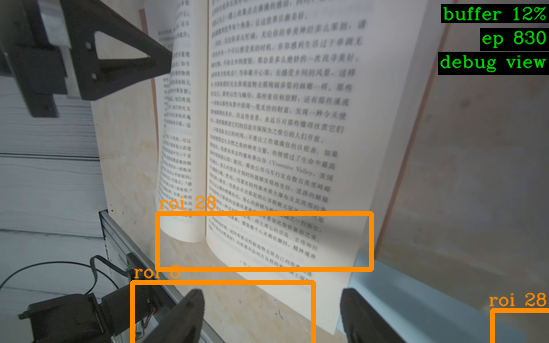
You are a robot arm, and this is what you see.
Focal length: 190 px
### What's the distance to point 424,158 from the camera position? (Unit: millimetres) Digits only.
87

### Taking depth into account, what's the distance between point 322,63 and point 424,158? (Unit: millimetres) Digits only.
63

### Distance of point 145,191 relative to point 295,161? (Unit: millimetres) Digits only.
292

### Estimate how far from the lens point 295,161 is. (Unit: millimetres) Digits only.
112

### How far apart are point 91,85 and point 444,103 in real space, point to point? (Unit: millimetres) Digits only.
227

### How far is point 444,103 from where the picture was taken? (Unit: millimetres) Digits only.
80

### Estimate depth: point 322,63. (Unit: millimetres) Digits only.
94

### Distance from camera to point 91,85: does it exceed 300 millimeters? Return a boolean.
false

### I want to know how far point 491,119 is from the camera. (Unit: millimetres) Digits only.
73

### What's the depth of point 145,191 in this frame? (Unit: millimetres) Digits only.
306

